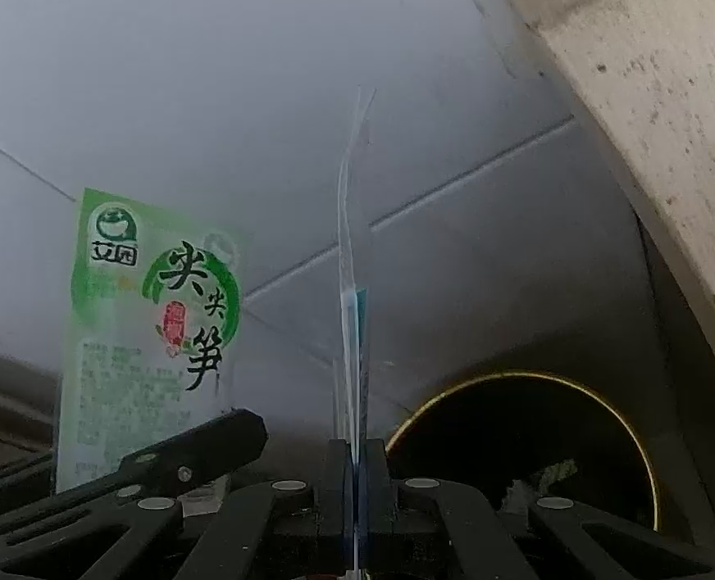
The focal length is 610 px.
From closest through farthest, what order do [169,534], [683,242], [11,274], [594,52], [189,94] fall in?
[169,534] < [683,242] < [594,52] < [189,94] < [11,274]

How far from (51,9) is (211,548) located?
17.6 centimetres

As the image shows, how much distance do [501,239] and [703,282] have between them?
18.3cm

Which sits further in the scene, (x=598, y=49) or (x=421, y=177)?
(x=421, y=177)

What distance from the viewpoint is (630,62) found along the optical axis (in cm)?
17.1

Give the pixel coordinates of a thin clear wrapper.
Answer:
(355, 286)

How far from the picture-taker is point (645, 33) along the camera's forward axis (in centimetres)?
17.1

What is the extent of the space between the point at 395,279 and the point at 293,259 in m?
0.06

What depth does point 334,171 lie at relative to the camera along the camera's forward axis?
0.844ft

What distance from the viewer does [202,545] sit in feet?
0.24

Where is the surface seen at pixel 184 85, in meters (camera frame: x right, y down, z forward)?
(-0.062, -0.074, 0.206)

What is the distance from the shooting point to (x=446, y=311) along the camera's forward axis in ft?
1.20

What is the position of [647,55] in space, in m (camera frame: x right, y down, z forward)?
(0.091, -0.076, 0.168)

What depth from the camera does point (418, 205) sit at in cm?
28.4

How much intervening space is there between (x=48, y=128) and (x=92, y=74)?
1.17 inches

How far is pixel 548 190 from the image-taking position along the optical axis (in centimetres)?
29.4

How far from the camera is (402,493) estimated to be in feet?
0.32
